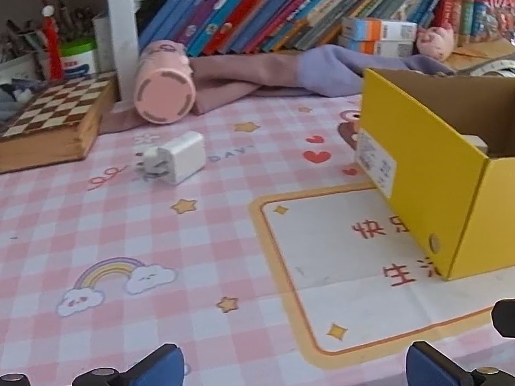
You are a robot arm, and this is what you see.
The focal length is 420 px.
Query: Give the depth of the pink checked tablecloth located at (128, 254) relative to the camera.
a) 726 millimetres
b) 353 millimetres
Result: b
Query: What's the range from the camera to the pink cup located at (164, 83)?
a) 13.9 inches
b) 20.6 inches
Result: b
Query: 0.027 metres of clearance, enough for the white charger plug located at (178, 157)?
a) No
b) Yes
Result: a
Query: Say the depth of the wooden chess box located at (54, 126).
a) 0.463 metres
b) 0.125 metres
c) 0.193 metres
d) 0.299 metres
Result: a
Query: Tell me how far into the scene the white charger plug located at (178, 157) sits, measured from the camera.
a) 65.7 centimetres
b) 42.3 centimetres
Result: b
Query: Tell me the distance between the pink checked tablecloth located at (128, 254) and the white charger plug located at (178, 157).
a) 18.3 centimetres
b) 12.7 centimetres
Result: b
